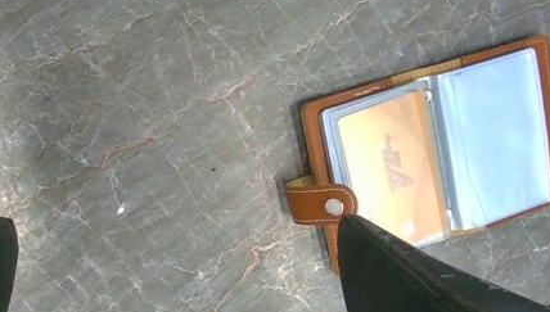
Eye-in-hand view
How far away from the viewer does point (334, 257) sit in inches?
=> around 12.9 inches
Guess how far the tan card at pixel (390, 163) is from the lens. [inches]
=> around 12.7 inches
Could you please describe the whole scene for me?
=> An open brown card holder with clear plastic sleeves lies on a grey, marble-patterned surface with pale and rusty veins. A tan insert shows on one side and a light blue area on the other, and a strap with a metal snap sticks out from the edge. Dark gripper fingers are visible at the lower corners of the view.
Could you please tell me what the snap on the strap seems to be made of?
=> It seems to be made of shiny, silvery metal.
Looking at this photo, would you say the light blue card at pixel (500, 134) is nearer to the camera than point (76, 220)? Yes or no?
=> no
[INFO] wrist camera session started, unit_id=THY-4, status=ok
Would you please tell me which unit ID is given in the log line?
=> The unit ID is THY-4.
